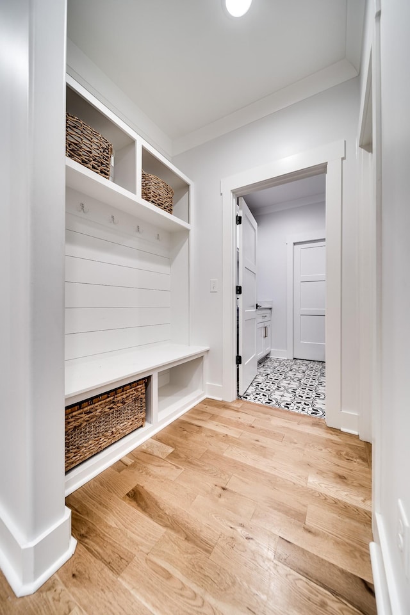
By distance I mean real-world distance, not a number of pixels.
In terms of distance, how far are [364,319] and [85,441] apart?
1.77 metres

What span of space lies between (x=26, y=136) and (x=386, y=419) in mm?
1406

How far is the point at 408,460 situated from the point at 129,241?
2.00 metres

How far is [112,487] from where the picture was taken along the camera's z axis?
1127 millimetres

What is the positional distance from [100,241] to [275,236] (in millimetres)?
3094

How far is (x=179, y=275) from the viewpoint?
2344mm

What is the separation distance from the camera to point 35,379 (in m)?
0.73

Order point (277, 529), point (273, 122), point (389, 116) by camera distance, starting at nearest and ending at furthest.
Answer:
point (389, 116), point (277, 529), point (273, 122)

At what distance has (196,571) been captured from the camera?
77cm

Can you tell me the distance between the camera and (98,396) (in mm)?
1264

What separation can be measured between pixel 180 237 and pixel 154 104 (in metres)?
1.09

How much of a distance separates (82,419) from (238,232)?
182 cm

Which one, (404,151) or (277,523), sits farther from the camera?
(277,523)

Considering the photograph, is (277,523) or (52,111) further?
(277,523)

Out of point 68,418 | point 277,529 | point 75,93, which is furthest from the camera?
point 75,93

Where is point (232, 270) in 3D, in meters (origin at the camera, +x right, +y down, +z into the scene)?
(0.24, -0.33, 2.06)

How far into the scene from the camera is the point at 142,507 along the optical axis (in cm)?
101

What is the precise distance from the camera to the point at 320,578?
0.75 metres

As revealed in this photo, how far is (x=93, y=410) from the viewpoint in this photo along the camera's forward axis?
4.04 feet

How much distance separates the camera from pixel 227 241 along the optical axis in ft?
6.79

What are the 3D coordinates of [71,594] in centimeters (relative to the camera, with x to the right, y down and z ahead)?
(-40, 86, 71)

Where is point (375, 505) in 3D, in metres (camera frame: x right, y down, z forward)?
(0.61, 0.71, 0.85)

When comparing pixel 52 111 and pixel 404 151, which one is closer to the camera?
pixel 404 151
